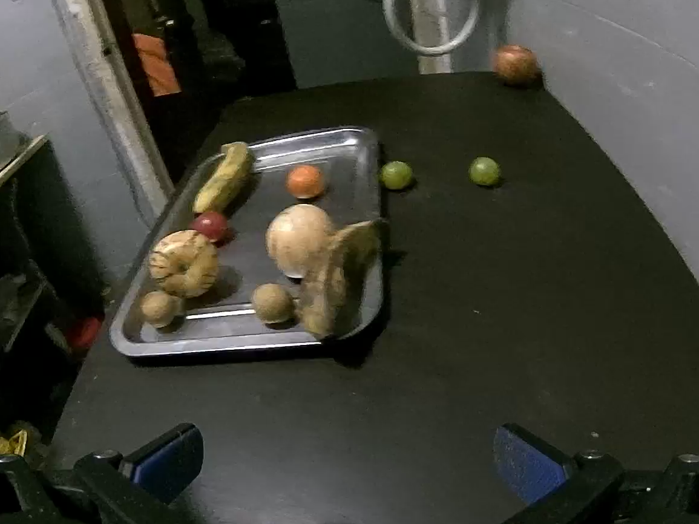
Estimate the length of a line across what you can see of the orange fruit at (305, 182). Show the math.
Physical size ≈ 3.7 cm
Endpoints: (285, 182), (325, 182)
Apparent size = 325 − 285 = 40 px
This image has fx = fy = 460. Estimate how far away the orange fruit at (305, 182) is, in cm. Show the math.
Depth = focal length × physical size / apparent size = 460 × 3.7 / 40 = 42.5 cm
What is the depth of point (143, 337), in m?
0.327
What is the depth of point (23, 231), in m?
1.003
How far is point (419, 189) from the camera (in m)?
0.405
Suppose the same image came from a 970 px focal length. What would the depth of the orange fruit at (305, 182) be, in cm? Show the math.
Depth = focal length × physical size / apparent size = 970 × 3.7 / 40 = 89.7 cm
